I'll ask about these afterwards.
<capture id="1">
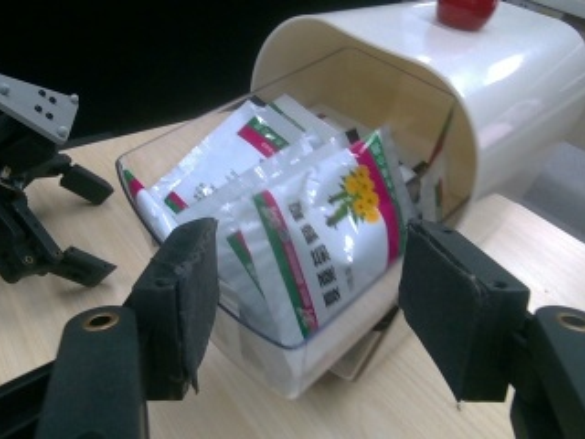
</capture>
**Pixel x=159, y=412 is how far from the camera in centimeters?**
~23.6 cm.

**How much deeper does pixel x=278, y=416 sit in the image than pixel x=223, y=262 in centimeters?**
~10.9 cm.

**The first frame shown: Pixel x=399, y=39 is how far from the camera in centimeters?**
~16.0 cm.

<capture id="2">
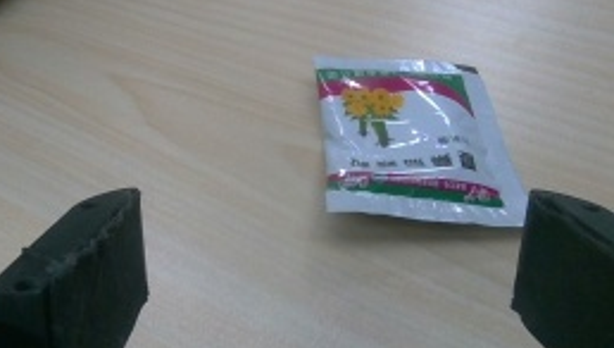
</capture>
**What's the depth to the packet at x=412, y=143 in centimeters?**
~18.3 cm.

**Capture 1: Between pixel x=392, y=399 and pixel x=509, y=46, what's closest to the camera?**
Pixel x=509, y=46.

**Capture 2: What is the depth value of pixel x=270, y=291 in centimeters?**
~15.7 cm.

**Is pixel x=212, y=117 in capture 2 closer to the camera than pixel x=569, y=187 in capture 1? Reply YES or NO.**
YES.

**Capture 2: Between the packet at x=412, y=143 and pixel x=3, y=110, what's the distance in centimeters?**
~16.2 cm.

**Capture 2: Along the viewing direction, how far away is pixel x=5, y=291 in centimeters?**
~6.1 cm.

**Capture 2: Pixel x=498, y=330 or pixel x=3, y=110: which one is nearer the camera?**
Pixel x=498, y=330.

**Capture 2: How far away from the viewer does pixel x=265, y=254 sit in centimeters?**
~16.5 cm.

